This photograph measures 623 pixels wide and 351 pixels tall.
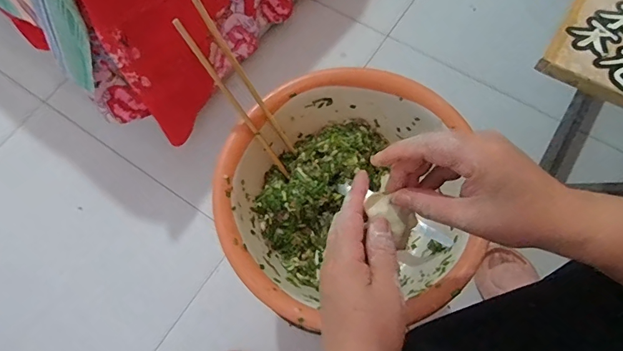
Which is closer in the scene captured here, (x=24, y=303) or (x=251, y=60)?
(x=24, y=303)

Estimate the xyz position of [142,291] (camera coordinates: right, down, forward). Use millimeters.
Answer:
(-337, 231, 823)

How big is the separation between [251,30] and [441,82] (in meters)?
0.469

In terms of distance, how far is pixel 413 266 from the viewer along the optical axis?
1.647ft

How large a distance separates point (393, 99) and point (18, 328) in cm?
83.1

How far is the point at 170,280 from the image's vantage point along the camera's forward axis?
82.8 cm

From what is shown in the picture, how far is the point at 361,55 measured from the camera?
101.2 cm

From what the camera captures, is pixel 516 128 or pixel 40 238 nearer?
pixel 40 238

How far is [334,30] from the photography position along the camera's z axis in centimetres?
108.4

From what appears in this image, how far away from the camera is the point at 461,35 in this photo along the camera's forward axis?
3.279 ft

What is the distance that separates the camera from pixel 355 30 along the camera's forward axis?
100.1 cm

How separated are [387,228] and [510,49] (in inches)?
34.59

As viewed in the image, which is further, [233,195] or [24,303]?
[24,303]

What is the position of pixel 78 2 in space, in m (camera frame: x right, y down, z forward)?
(-0.315, -0.233, 0.558)

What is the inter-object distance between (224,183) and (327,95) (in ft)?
0.548

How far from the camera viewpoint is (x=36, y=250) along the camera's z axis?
858 mm

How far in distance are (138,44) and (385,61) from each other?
594 mm

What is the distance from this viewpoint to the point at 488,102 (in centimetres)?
97.6

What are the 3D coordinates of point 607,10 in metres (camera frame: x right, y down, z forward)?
(0.262, -0.146, 0.365)

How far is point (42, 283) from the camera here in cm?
83.1

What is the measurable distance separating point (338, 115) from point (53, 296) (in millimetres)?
696

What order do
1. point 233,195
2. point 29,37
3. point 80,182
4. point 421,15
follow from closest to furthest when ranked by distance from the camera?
point 233,195, point 29,37, point 80,182, point 421,15

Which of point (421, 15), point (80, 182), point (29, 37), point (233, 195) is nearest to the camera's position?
point (233, 195)
